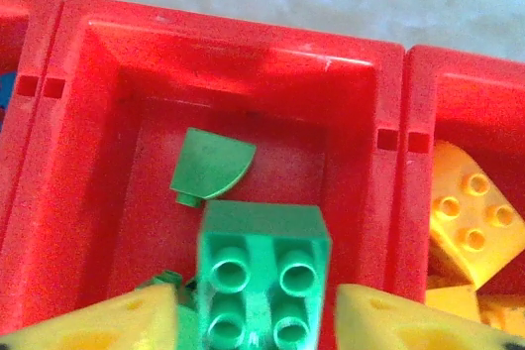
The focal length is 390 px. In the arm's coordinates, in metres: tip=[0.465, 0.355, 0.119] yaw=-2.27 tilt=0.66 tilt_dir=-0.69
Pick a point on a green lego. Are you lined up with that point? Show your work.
Green lego: pixel (263, 252)
Spot straight below the gripper: (256, 304)
Error right in the image ≈ 0.002 m
Error up in the image ≈ 0.012 m
Image right, in the arm's axes = (cos(yaw), sin(yaw)) = (cos(-2.27), sin(-2.27)) = (-0.644, -0.765)
Image up, in the arm's axes = (-sin(yaw), cos(yaw)) = (0.765, -0.644)
Move = error right × image right + error up × image up = 0.002 × (-0.644, -0.765) + 0.012 × (0.765, -0.644) = (0.008, -0.009) m
New position = tip + move = (0.465, 0.355) + (0.008, -0.009) = (0.473, 0.346) m
Length of the move = √(0.008² + (-0.009)²) = 0.012 m
Lined up (within 0.02 m)? 0.012 < 0.02, so yes
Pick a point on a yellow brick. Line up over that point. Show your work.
Yellow brick: pixel (478, 232)
Spot straight below the gripper: (256, 304)
Error right in the image ≈ 0.090 m
Error up in the image ≈ 0.017 m
Image right, in the arm's axes = (cos(yaw), sin(yaw)) = (cos(-2.27), sin(-2.27)) = (-0.644, -0.765)
Image up, in the arm's axes = (-sin(yaw), cos(yaw)) = (0.765, -0.644)
Move = error right × image right + error up × image up = 0.090 × (-0.644, -0.765) + 0.017 × (0.765, -0.644) = (-0.045, -0.080) m
New position = tip + move = (0.465, 0.355) + (-0.045, -0.080) = (0.420, 0.275) m
Length of the move = √((-0.045)² + (-0.080)²) = 0.092 m
Already lined up (within 0.02 m)? 0.092 ≥ 0.02, so no
